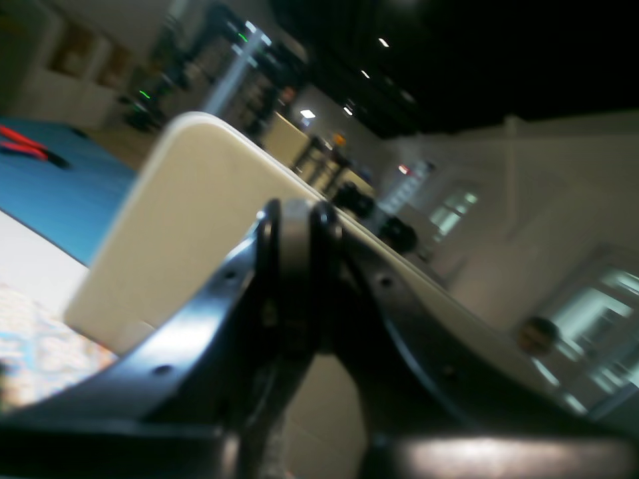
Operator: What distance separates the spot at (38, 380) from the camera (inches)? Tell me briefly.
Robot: Its depth is about 19.4 in.
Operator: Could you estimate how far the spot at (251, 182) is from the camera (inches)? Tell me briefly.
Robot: Depth: 20.6 in.
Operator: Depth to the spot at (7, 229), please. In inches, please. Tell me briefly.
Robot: Maybe 26.1 in.
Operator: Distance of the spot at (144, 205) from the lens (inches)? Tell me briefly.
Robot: About 20.8 in from the camera.
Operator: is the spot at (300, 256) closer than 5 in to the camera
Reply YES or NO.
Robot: YES.
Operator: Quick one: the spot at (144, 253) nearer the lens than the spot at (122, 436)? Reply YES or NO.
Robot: NO.
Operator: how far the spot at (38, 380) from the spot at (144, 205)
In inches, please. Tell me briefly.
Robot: approx 11.3 in
